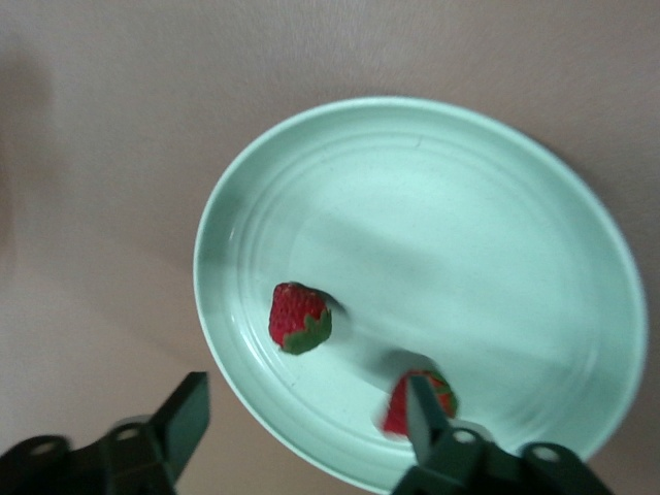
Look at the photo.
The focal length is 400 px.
Operator: Of the spot at pixel (61,152) and the spot at pixel (449,240), which has the smaller depth?
Robot: The spot at pixel (449,240)
Operator: Which one is more in the foreground, the spot at pixel (435,91) or the spot at pixel (127,378)?
Robot: The spot at pixel (435,91)
Operator: What is the Euclidean distance between the plate at pixel (495,205) and the spot at pixel (204,463)? (Unit: centimetres) Round it.
Robot: 29 centimetres
Operator: Distance between the spot at pixel (508,189) and the spot at pixel (127,378) please
(Unit: centimetres) Round it.
Robot: 30 centimetres
Operator: How far back from the lens is the plate at pixel (495,205)? (Unit: centimetres) Round it.
Robot: 16 centimetres
